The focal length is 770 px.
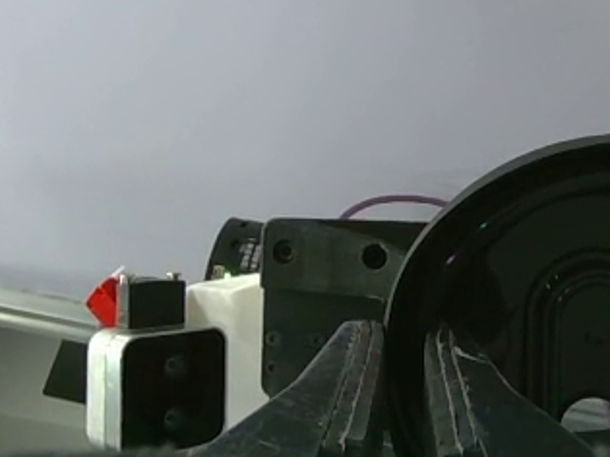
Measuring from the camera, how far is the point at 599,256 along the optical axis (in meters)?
0.156

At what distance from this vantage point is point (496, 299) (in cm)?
16.0

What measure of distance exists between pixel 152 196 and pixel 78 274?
13.5 centimetres

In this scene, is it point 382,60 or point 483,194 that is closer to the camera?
point 483,194

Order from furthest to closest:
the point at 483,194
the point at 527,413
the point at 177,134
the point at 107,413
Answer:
the point at 177,134, the point at 107,413, the point at 483,194, the point at 527,413

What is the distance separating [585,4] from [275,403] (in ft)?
2.221

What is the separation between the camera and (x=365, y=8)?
706 mm

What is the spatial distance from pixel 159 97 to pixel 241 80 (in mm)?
85

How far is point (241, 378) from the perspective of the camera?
284mm

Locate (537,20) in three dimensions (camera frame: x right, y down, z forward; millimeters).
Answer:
(218, -196, 688)

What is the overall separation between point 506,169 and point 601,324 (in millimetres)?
44

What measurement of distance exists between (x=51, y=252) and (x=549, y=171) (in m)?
0.802

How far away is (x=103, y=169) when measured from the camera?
82.3 centimetres

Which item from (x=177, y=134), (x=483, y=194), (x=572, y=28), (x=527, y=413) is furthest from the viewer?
(x=177, y=134)

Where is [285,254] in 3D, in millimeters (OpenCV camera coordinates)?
(-6, 9, 261)

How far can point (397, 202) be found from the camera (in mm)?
789

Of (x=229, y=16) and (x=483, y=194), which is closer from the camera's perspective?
(x=483, y=194)

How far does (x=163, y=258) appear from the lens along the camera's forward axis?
861 millimetres

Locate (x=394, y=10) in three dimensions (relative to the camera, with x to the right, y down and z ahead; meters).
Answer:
(0.084, -0.204, 0.703)

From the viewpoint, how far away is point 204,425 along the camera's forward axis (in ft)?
0.919

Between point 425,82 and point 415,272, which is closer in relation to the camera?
point 415,272

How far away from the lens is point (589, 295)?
6.24 inches

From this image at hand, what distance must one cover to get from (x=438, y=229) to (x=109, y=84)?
2.240 feet
